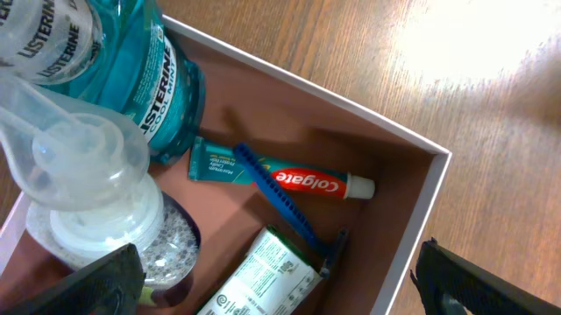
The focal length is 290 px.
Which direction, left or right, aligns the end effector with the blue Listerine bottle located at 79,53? Left.
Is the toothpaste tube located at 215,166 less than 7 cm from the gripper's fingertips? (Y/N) N.
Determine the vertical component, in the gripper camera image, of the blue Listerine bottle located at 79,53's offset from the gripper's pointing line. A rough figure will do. Up by 6 cm.
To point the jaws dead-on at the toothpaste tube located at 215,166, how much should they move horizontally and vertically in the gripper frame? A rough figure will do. Left by 5 cm and down by 3 cm.
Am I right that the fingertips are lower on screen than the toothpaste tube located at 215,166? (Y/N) Y.
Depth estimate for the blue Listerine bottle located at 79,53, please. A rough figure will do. ~9 cm.
